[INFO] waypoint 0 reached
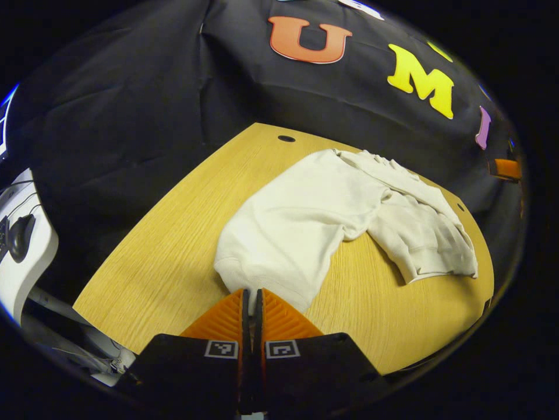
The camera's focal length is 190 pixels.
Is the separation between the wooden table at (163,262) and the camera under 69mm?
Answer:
no
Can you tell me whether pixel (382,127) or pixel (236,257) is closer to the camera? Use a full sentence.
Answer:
Of pixel (382,127) and pixel (236,257), the lower depth value goes to pixel (236,257).
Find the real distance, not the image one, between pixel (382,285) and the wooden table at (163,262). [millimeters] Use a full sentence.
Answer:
The estimated distance from the wooden table at (163,262) to pixel (382,285) is 253mm.
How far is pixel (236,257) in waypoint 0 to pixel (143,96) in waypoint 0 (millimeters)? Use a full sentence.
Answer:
The distance of pixel (236,257) in waypoint 0 from pixel (143,96) in waypoint 0 is about 636mm.
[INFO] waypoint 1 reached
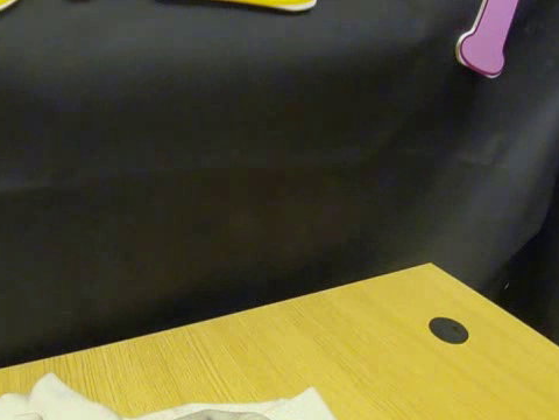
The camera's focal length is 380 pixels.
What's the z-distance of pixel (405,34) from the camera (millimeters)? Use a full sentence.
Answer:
Relative to the camera, pixel (405,34) sits at a depth of 338mm.
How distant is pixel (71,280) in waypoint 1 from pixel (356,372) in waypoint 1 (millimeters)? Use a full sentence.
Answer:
The 3D distance between pixel (356,372) in waypoint 1 and pixel (71,280) in waypoint 1 comes to 266mm.
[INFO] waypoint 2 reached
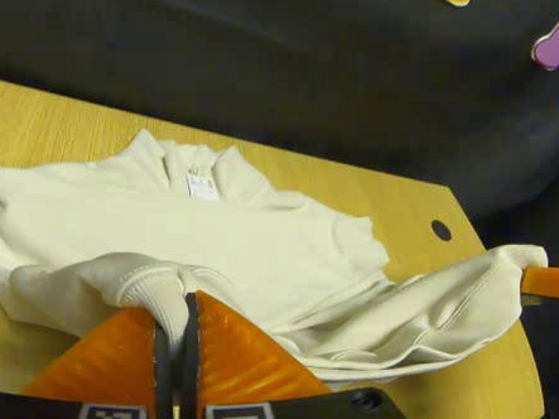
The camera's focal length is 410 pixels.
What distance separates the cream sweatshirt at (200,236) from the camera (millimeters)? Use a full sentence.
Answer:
Looking through the camera, the cream sweatshirt at (200,236) is about 391mm away.
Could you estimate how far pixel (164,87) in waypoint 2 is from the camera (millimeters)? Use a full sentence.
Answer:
Pixel (164,87) in waypoint 2 has a depth from the camera of 470mm.
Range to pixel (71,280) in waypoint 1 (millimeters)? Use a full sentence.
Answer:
In camera coordinates, pixel (71,280) in waypoint 1 has a depth of 277mm.
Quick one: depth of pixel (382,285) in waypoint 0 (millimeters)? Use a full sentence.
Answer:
The camera is separated from pixel (382,285) in waypoint 0 by 185mm.
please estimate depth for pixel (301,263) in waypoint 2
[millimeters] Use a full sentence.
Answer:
The photo places pixel (301,263) in waypoint 2 at a depth of 436mm.
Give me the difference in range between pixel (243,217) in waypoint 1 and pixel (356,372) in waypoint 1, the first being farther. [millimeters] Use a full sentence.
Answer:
The front-to-back separation from pixel (356,372) in waypoint 1 back to pixel (243,217) in waypoint 1 is 54mm.
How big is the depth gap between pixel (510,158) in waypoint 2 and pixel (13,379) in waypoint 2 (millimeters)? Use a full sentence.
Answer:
Taking pixel (13,379) in waypoint 2 as the reference, pixel (510,158) in waypoint 2 is farther away by 563mm.
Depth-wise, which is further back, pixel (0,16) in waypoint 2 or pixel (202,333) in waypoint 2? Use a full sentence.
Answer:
Between pixel (202,333) in waypoint 2 and pixel (0,16) in waypoint 2, the one that lies farther from the camera is pixel (0,16) in waypoint 2.
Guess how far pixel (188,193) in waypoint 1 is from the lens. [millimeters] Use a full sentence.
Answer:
Pixel (188,193) in waypoint 1 appears at a camera distance of 307mm.
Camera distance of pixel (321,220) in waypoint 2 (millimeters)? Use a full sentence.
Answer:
Pixel (321,220) in waypoint 2 appears at a camera distance of 484mm.
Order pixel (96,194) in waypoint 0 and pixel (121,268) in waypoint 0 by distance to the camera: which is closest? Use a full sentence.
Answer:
Depth-wise, of pixel (96,194) in waypoint 0 and pixel (121,268) in waypoint 0, the nearer is pixel (121,268) in waypoint 0.
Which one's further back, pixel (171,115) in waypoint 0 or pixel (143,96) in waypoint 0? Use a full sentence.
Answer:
Out of pixel (171,115) in waypoint 0 and pixel (143,96) in waypoint 0, the one further from the camera is pixel (171,115) in waypoint 0.
